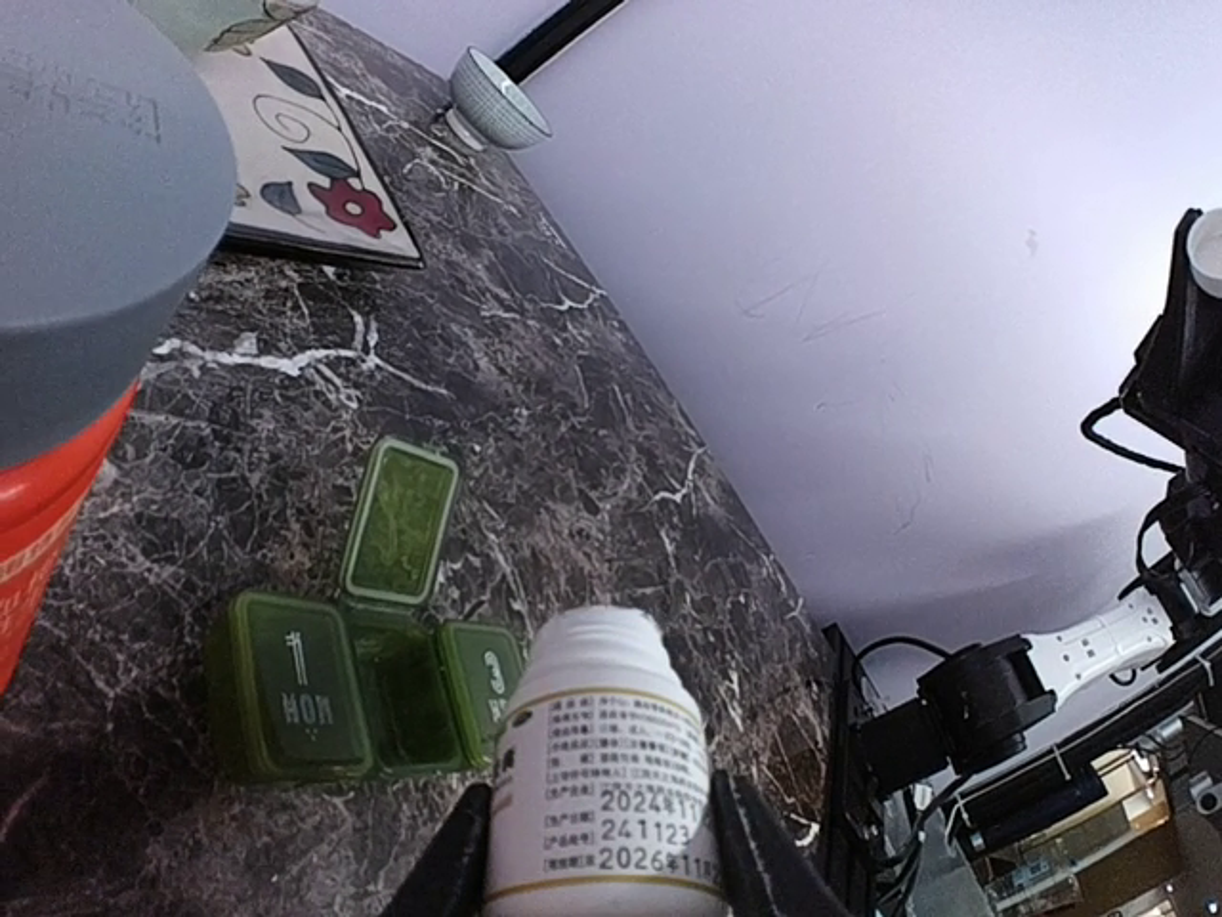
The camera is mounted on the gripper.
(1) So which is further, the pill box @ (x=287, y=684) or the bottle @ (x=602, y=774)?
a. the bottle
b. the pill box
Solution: b.
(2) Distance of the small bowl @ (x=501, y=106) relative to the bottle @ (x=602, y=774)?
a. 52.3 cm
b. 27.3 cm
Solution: a.
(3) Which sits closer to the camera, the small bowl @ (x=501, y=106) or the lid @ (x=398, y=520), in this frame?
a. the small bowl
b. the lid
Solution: b.
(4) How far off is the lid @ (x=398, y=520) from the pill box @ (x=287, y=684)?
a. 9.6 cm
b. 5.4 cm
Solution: b.
